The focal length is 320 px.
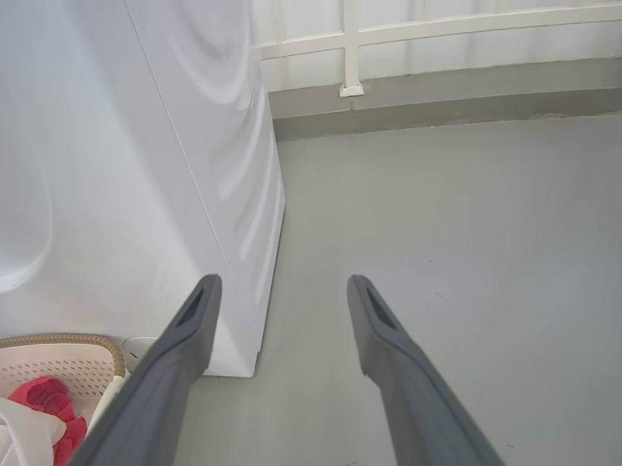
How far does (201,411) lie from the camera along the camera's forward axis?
1.325 ft

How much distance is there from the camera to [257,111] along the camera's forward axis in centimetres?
46.5

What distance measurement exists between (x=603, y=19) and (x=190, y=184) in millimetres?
1113

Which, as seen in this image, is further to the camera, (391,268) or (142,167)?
(391,268)

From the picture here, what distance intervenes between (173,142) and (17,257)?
225mm

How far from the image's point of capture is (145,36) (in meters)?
0.19

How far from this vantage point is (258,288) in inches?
17.64

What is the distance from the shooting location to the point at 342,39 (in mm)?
835

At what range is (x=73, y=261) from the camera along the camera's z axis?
260 millimetres

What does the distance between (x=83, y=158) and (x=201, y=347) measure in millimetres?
181

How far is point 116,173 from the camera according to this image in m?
0.20

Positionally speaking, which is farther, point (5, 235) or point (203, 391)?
point (203, 391)

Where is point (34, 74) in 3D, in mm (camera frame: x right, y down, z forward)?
(-151, -88, 152)

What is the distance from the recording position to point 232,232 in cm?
34.7

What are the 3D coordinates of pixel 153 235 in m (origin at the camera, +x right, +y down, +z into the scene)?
(-0.123, 0.002, 0.235)

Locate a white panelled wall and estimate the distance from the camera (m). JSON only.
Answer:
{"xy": [443, 45], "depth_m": 0.972}

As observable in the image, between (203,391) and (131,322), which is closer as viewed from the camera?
(131,322)

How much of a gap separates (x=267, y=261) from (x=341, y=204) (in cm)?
25.5
